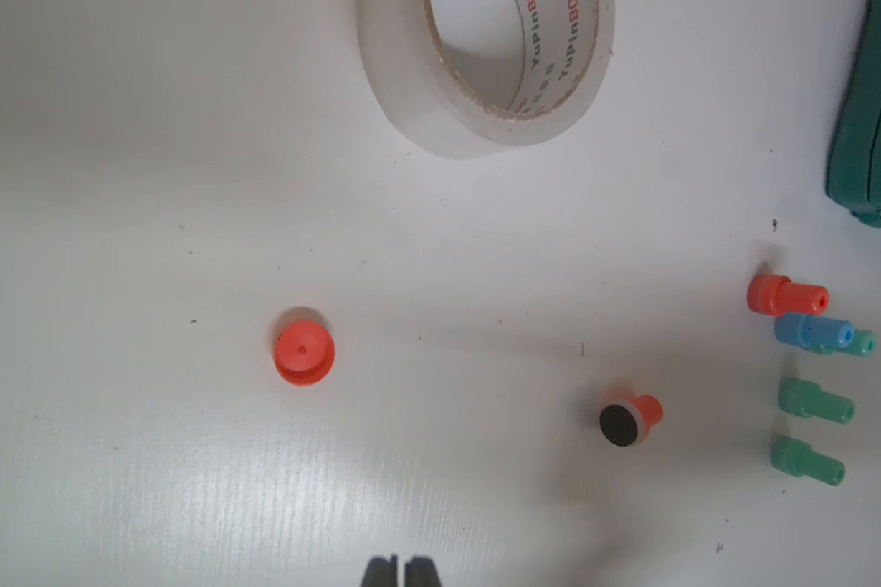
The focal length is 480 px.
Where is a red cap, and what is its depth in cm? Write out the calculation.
Position in the image: (306, 352)
Edge pixels: (281, 376), (326, 330)
Size in pixels = √((326 - 281)² + (376 - 330)²) = 64 px
Real size ≈ 2.6 cm
Distance = focal length · real size / size in pixels = 480 · 2.6 / 64 = 19.5 cm
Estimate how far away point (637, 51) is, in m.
0.26
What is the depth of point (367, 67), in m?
0.20
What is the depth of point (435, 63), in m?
0.17
